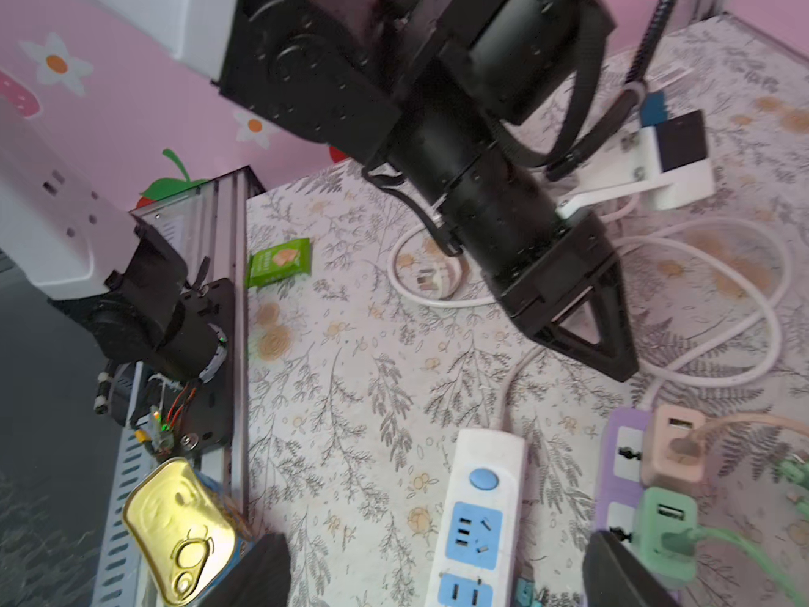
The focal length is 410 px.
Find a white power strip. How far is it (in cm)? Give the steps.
Location: (475, 538)
Opposite edges: (433, 561), (511, 576)
Span in pixels = sqrt((511 - 433)**2 + (576 - 561)**2) = 79 px
Physical span ~ 5.1 cm
Depth = focal length * physical span / span in pixels = 410 * 5.1 / 79 = 26.5 cm
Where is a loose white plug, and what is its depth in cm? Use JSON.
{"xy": [431, 280], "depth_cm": 42.3}
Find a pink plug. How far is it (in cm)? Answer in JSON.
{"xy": [673, 450], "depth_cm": 23.4}
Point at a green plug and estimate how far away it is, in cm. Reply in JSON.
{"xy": [666, 532], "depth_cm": 21.4}
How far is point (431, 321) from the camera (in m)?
0.41
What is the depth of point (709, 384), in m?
0.31
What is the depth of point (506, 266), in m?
0.24
